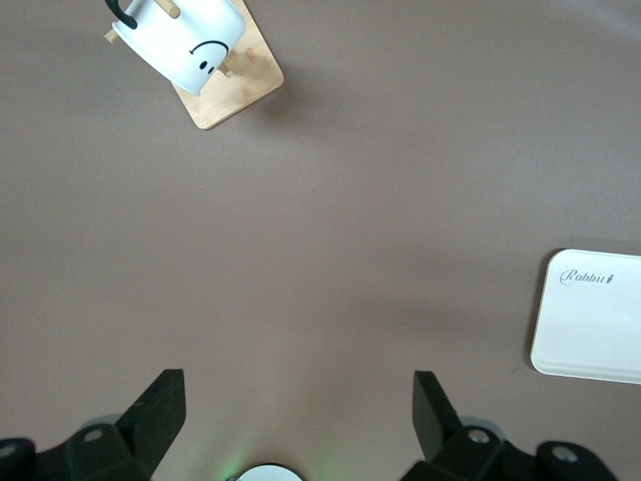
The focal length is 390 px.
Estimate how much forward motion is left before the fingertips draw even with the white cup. 201 mm.
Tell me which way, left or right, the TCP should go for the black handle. Left.
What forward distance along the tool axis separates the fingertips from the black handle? 184 mm.
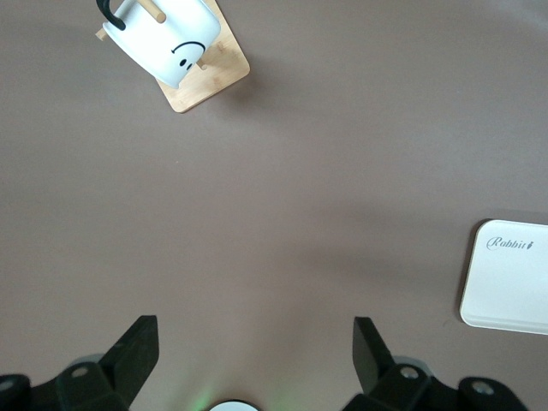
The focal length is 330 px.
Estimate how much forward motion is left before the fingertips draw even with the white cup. 187 mm.
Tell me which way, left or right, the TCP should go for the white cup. Left.
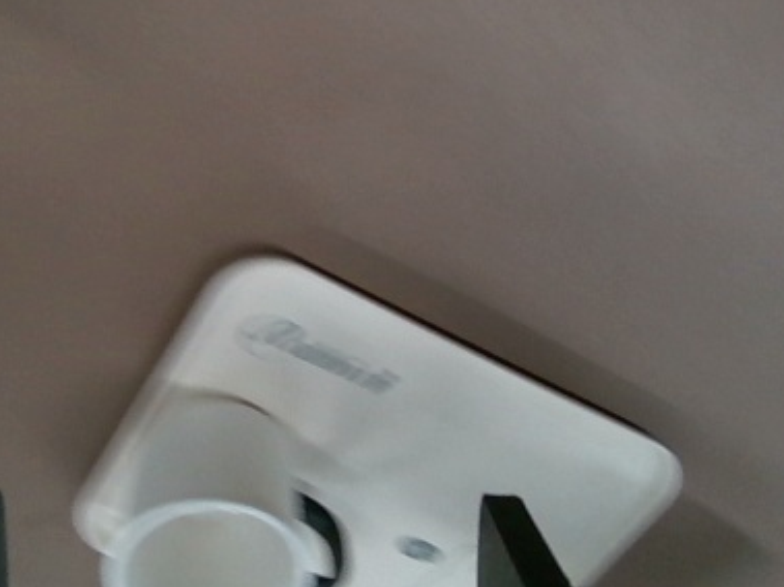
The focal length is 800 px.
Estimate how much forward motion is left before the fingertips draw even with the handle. 300 mm.
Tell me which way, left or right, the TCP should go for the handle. Right.
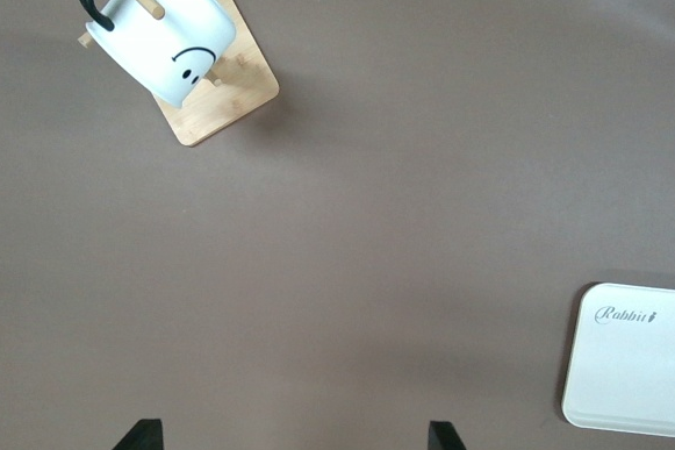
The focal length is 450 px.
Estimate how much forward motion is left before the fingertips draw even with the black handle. 184 mm.
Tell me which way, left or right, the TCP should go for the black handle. Left.
